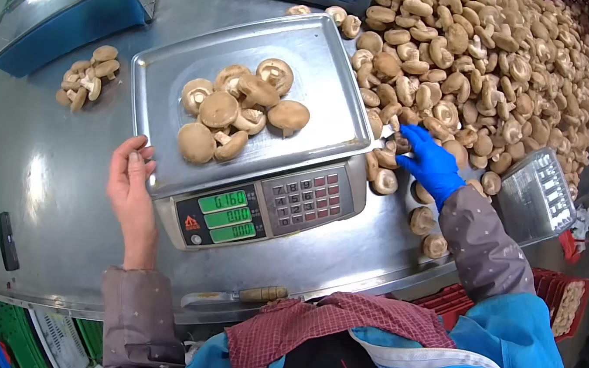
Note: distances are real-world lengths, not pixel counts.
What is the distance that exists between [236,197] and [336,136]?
6.83 inches

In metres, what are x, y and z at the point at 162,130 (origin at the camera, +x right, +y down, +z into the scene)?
(-0.194, -0.079, 0.356)

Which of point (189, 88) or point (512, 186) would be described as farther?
point (512, 186)

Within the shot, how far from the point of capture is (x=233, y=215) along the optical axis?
41.3 centimetres

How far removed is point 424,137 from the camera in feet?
1.319

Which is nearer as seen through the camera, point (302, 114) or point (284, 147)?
point (302, 114)

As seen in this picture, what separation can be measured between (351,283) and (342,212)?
5.77 inches

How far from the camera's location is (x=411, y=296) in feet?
4.182

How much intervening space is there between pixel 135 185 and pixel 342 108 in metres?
0.295

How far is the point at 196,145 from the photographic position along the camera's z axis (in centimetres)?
31.4

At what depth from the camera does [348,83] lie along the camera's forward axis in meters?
0.367

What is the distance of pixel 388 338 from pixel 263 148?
0.283 metres

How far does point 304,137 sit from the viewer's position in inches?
14.62

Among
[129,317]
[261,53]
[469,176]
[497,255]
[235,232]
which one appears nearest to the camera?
[129,317]

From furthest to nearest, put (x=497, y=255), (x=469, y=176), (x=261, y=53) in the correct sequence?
1. (x=469, y=176)
2. (x=261, y=53)
3. (x=497, y=255)

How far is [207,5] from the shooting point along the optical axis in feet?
1.551

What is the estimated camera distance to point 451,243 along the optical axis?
360 millimetres

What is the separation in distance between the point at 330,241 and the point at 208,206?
0.224 metres

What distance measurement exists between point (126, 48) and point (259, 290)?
58.6 centimetres

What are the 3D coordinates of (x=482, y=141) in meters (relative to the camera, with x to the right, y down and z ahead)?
(0.403, -0.089, 0.462)

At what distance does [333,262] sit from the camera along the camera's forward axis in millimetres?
476

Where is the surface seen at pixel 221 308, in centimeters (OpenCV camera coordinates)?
(-13.1, 22.5, 43.1)

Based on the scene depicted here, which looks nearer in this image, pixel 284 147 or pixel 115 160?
pixel 115 160
